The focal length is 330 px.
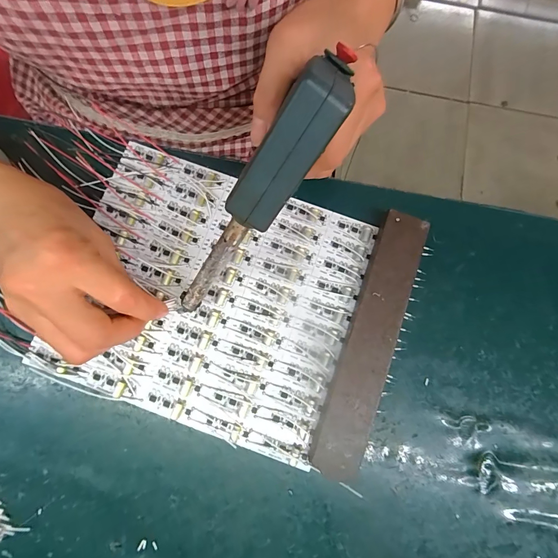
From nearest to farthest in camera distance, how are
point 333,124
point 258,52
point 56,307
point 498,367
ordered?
point 333,124
point 56,307
point 258,52
point 498,367

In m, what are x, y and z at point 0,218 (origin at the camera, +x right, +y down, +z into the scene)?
(-0.162, -0.035, 0.189)

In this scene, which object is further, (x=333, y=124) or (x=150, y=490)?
(x=150, y=490)

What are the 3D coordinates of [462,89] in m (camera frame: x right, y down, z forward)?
(0.675, -0.698, 1.198)

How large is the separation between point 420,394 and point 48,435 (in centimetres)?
28.0

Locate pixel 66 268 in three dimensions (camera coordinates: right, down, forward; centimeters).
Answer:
(-11.5, -0.6, 17.7)

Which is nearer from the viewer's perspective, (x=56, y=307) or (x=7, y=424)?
(x=56, y=307)

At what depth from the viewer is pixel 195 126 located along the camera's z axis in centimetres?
30.9

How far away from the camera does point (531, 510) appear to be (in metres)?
0.232

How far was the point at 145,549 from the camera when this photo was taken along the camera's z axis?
0.746ft

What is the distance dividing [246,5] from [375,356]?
9.34 inches

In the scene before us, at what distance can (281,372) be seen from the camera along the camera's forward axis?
24.9cm

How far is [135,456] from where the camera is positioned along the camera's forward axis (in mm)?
237

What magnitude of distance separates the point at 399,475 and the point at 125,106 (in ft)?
1.247

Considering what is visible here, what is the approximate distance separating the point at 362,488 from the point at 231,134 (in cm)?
32.9

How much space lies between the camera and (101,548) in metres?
0.228

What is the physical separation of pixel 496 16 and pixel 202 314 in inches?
72.64

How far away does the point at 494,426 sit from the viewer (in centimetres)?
24.3

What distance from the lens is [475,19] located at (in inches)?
50.73

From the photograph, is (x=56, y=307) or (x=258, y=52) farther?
(x=258, y=52)

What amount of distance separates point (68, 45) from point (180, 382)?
0.231 meters

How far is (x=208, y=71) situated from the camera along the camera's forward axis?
23.0 cm

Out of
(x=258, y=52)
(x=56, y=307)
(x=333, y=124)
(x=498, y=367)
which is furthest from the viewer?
(x=498, y=367)
